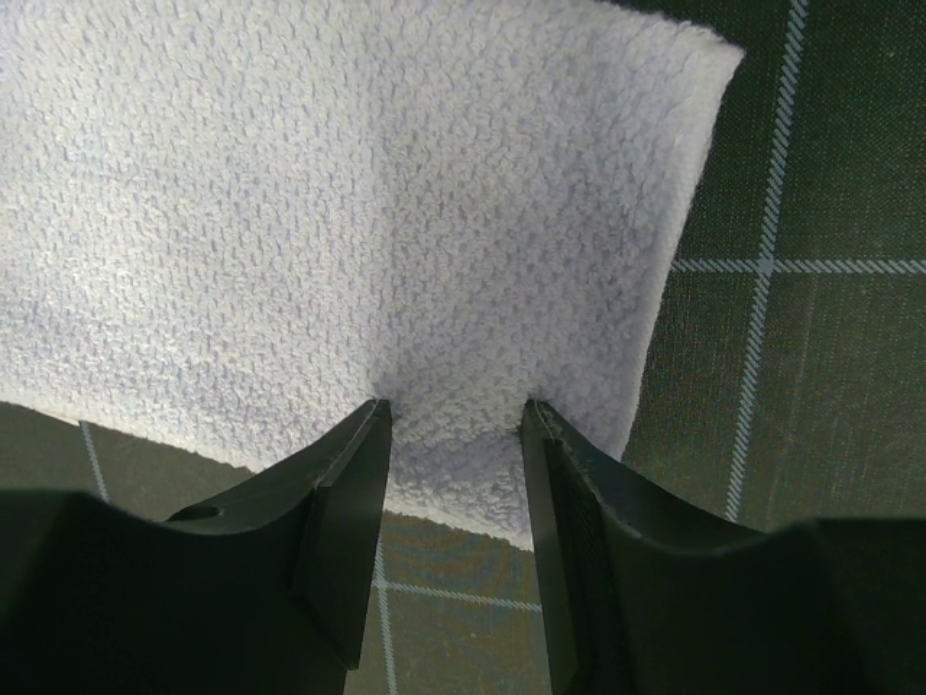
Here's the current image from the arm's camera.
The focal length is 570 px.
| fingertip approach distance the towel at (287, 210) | 1.4 inches |
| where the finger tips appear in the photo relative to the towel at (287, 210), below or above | below |
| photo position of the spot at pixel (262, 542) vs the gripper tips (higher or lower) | lower |
